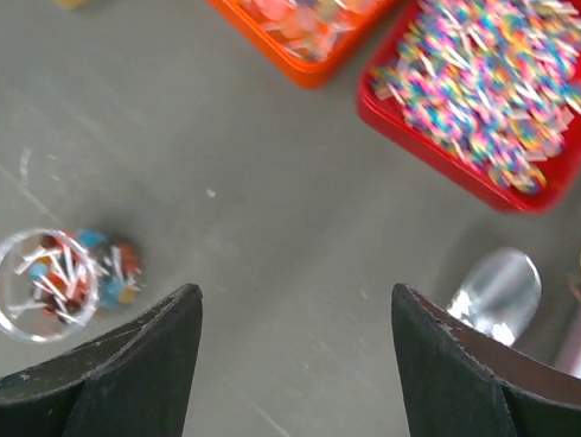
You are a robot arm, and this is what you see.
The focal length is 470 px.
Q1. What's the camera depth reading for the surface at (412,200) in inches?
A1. 16.6 in

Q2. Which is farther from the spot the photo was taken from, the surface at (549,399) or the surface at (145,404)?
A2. the surface at (145,404)

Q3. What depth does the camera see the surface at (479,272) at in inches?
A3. 14.2 in

